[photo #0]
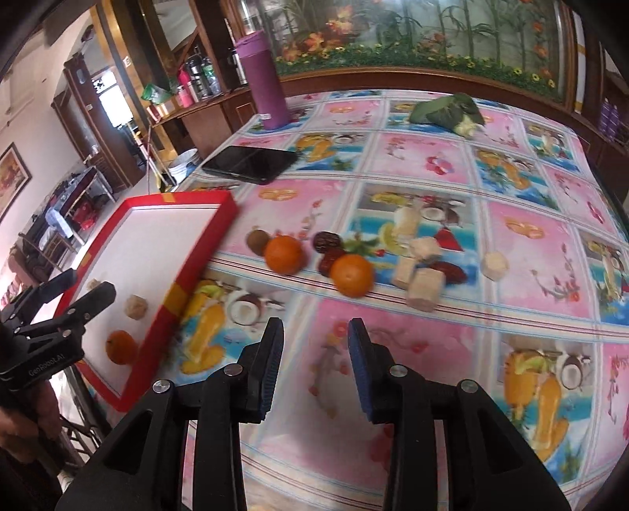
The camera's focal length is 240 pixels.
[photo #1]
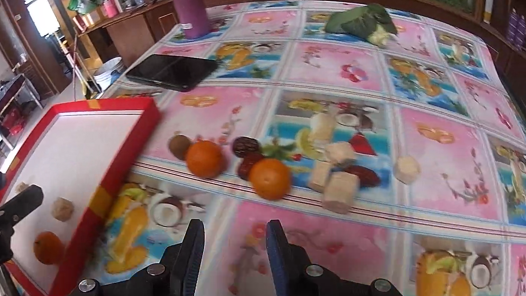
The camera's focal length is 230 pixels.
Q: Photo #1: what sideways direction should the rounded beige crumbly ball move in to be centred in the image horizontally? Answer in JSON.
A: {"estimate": "right"}
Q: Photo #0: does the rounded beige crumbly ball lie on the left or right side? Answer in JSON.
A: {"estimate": "left"}
